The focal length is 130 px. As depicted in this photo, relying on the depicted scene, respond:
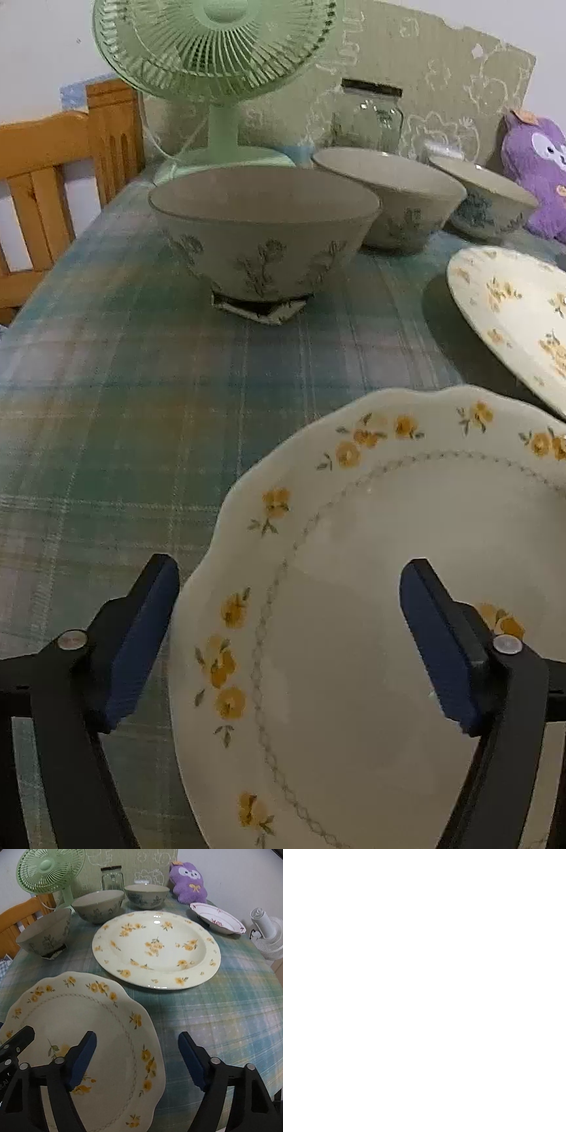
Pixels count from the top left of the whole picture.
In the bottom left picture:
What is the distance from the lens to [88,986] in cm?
14.9

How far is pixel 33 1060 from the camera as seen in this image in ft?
0.36

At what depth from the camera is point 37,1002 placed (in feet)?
0.47

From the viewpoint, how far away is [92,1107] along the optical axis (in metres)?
0.09

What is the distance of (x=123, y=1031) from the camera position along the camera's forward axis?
130 millimetres

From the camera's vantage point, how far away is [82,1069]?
7.2cm

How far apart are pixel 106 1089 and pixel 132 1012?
0.08m

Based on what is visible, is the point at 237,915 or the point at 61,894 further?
the point at 237,915

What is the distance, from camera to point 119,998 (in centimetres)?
13.6

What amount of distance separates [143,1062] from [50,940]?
0.23 metres

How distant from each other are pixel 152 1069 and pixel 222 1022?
116mm

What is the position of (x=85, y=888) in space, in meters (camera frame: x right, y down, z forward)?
(-0.240, -0.459, 0.431)

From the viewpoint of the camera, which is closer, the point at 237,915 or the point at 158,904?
the point at 158,904

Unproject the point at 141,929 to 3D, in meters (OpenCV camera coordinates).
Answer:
(0.000, -0.123, 0.247)

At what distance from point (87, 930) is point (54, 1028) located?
0.24 m

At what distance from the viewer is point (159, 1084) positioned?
8.8 cm
